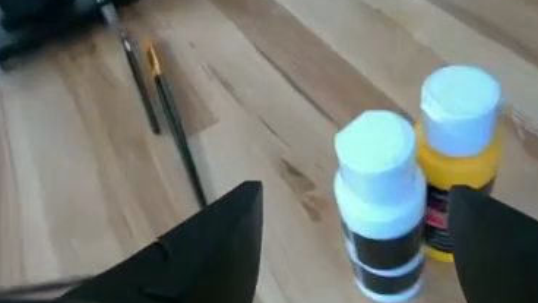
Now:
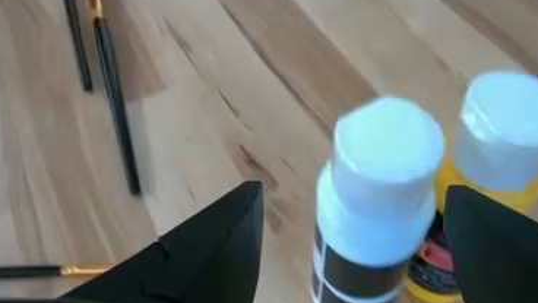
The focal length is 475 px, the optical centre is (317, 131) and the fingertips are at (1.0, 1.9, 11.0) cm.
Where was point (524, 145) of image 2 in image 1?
[469, 119]
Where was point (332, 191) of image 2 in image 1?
[343, 185]
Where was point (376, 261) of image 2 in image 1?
[389, 234]
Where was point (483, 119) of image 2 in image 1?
[436, 106]
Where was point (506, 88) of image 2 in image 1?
[451, 78]
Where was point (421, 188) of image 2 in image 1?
[407, 169]
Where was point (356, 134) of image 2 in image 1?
[349, 141]
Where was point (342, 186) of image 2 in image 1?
[348, 181]
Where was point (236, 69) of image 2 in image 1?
[271, 98]
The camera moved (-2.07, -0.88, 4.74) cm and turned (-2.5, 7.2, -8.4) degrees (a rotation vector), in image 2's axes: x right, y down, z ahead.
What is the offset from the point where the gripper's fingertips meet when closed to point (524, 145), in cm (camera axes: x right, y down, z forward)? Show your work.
Same point in image 1: (469, 119)
Lens distortion: small
With the camera's turn undone = (469, 119) rotated by (2.5, -7.2, 8.4) degrees = (407, 116)
Shift in x = 407 - 524 = -117 px
Pixels from centre = 407 - 317 = 90 px
Depth = (focal length * move right - pixels from centre * move ahead) / shift = (475 * (-2.07) - 90 * 4.74) / (-117) = (-983.25 - 426.6) / (-117) = -1409.85 / (-117) = 12.0 cm
Right of the camera = (x - centre x) * depth / focal length = (524 - 317) * 12.0 / 475 = 5.2 cm
Down from the camera = (y - centre y) * depth / focal length = (145 - 131) * 12.0 / 475 = 0.4 cm
Offset = (right, down, depth) - fingertips = (5.2, 0.4, 12.0) - (1.0, 1.9, 11.0) = (4.2, -1.5, 1.0) cm
Would closing now pinch that exact spot? no
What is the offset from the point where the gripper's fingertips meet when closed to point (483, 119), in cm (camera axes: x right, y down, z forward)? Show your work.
Same point in image 1: (436, 106)
Lens distortion: small
With the camera's turn undone = (436, 106) rotated by (2.5, -7.2, 8.4) degrees = (378, 99)
Shift in x = 378 - 483 = -105 px
Pixels from centre = 378 - 317 = 61 px
Depth = (focal length * move right - pixels from centre * move ahead) / shift = (475 * (-2.07) - 61 * 4.74) / (-105) = (-983.25 - 289.14) / (-105) = -1272.39 / (-105) = 12.1 cm
Right of the camera = (x - centre x) * depth / focal length = (483 - 317) * 12.1 / 475 = 4.2 cm
Down from the camera = (y - centre y) * depth / focal length = (119 - 131) * 12.1 / 475 = -0.3 cm
Offset = (right, down, depth) - fingertips = (4.2, -0.3, 12.1) - (1.0, 1.9, 11.0) = (3.2, -2.2, 1.1) cm
Would closing now pinch that exact spot? no
